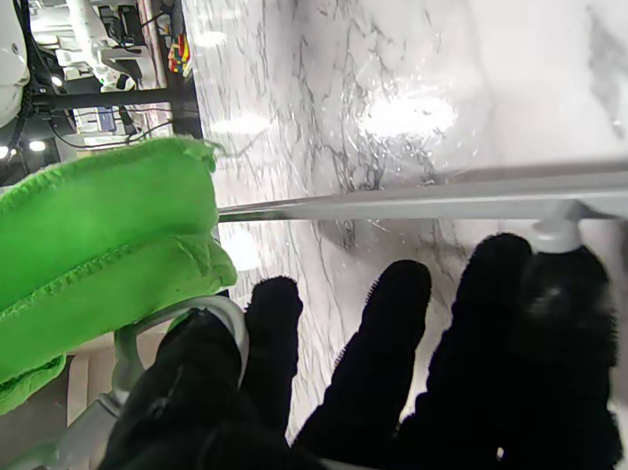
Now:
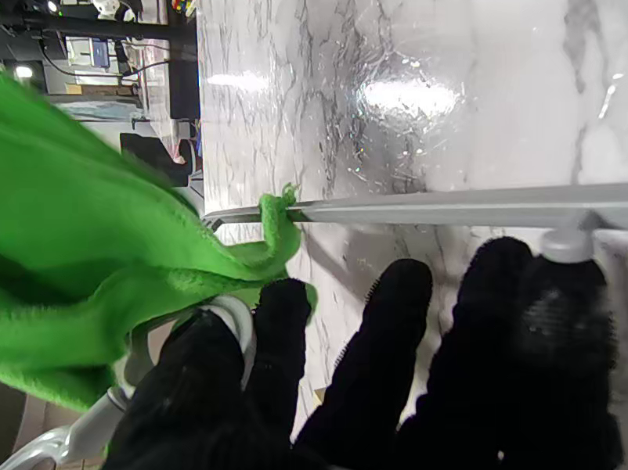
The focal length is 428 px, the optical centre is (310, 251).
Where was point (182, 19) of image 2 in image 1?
[180, 79]
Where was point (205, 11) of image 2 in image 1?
[201, 68]
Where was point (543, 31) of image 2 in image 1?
[566, 77]
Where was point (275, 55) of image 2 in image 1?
[277, 111]
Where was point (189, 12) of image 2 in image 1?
[186, 72]
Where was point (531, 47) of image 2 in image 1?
[554, 93]
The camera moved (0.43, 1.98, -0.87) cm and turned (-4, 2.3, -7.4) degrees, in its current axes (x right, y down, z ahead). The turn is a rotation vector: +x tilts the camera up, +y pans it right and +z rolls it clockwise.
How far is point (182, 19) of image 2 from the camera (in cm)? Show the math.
Match in image 1: (180, 79)
Lens distortion: small
With the camera's turn undone = (180, 79) rotated by (4, -2.3, 7.4) degrees = (183, 24)
Shift in y = 24 - 19 = 5 px, too small to triangulate
Depth ≈ 116.7 cm
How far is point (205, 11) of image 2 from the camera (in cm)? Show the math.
Match in image 1: (201, 68)
Lens distortion: small
With the camera's turn undone = (201, 68) rotated by (4, -2.3, 7.4) degrees = (206, 15)
Shift in y = 15 - 11 = 4 px, too small to triangulate
Depth ≈ 70.3 cm
